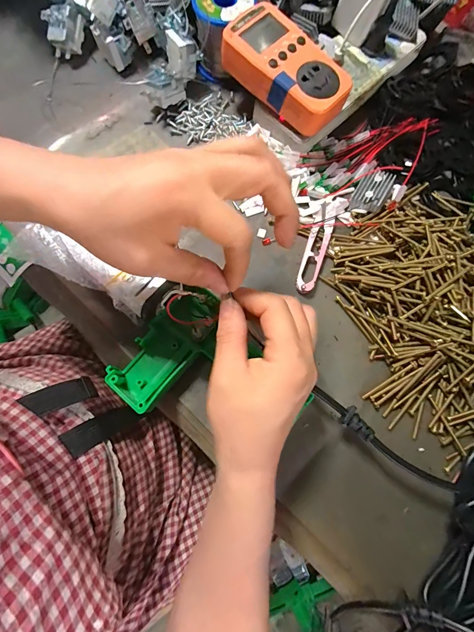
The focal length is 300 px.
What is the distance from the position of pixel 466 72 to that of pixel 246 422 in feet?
1.517

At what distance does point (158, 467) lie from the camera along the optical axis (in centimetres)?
37.4

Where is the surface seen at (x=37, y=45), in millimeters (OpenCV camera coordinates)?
(-233, -316, 351)

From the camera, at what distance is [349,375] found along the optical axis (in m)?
0.286

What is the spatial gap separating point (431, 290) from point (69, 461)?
0.359 m

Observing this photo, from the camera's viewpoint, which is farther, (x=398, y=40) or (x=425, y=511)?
(x=398, y=40)

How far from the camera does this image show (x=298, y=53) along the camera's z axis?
0.287 meters

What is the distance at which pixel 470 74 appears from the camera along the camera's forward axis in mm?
344

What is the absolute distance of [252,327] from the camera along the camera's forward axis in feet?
0.727

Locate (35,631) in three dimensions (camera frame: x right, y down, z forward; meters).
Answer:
(-0.098, 0.152, 0.147)

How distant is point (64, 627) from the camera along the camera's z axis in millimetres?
161

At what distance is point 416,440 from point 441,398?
4.7 centimetres

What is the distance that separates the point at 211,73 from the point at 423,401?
42.6 cm

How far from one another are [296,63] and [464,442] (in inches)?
15.48

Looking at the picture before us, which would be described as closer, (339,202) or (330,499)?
(330,499)

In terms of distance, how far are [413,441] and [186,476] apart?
0.271m

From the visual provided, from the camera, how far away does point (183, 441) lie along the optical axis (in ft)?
1.388

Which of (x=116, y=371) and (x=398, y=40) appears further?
(x=398, y=40)

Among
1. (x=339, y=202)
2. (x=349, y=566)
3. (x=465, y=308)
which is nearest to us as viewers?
(x=349, y=566)

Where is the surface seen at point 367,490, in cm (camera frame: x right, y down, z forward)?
(11.8, 15.8, 27.3)

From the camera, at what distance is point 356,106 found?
0.341 m

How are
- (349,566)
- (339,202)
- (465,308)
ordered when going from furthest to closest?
(339,202), (465,308), (349,566)

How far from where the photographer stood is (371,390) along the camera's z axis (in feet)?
0.939
